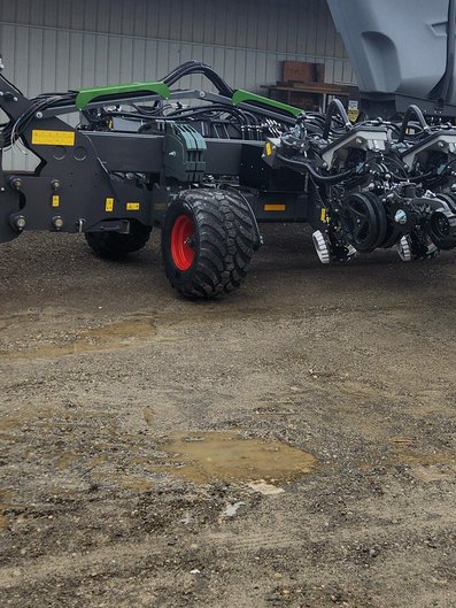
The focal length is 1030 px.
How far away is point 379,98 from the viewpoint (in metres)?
8.30

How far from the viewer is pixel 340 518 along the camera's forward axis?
3791mm

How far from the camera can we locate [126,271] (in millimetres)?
8511

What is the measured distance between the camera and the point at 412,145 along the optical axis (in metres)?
7.16

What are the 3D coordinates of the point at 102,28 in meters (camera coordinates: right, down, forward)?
(-1.66, -3.65, 13.63)

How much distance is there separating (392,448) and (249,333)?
2105 mm

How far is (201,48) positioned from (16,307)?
826 cm

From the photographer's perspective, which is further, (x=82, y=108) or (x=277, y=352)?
(x=82, y=108)

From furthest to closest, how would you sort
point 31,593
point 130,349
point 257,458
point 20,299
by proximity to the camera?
point 20,299 > point 130,349 > point 257,458 > point 31,593

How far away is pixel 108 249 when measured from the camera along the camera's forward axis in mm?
9008

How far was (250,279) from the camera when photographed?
830 centimetres

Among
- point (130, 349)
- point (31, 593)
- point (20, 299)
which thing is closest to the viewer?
point (31, 593)

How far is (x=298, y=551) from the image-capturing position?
3.53 m

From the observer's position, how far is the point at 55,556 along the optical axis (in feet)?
11.3

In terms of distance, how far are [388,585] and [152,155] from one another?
5066 millimetres

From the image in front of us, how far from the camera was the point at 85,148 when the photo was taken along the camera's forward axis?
24.5 ft

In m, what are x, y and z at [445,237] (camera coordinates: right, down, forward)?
(1.40, -0.43, 6.60)

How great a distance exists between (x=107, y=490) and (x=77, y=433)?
0.65 m

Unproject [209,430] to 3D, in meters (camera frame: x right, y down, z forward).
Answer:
(-0.08, 0.55, 4.69)

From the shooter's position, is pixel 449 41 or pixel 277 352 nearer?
pixel 277 352

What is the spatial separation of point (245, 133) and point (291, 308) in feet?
6.40

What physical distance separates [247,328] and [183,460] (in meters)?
2.44
